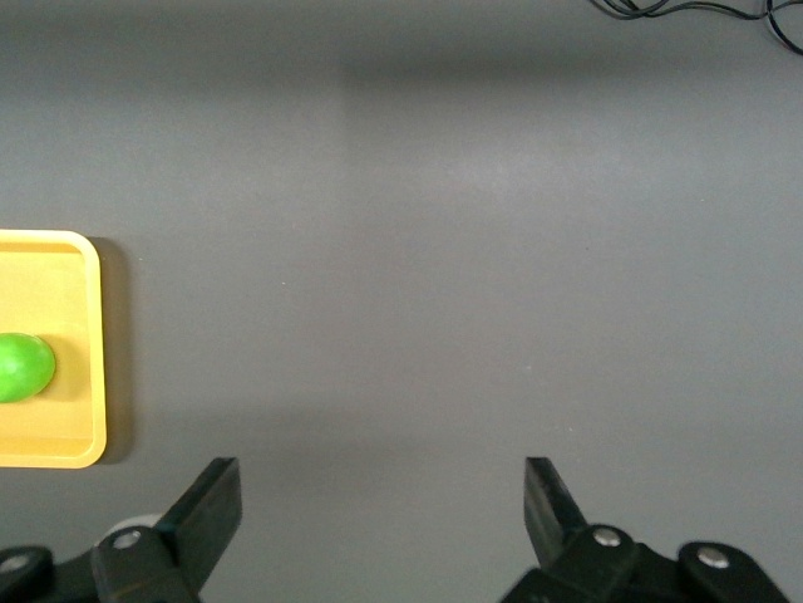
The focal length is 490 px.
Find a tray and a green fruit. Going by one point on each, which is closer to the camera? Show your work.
Tray: at (54, 427), depth ≈ 57.1 cm
Green fruit: at (26, 357), depth ≈ 51.2 cm
Comparison: 51.2 < 57.1
Answer: green fruit
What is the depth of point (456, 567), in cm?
57.9
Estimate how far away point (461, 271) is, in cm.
54.5
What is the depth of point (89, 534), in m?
0.586
